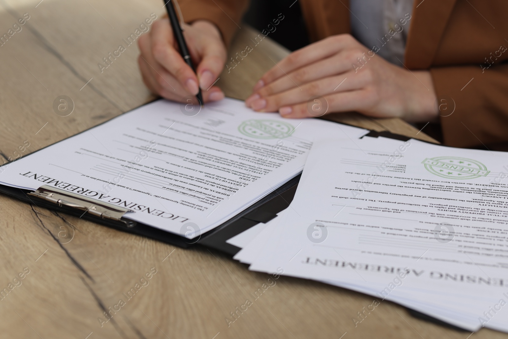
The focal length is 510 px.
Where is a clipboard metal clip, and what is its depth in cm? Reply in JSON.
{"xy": [83, 204], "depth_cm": 46.4}
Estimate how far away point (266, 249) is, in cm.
42.2
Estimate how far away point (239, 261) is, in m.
0.424
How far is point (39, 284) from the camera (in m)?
0.409
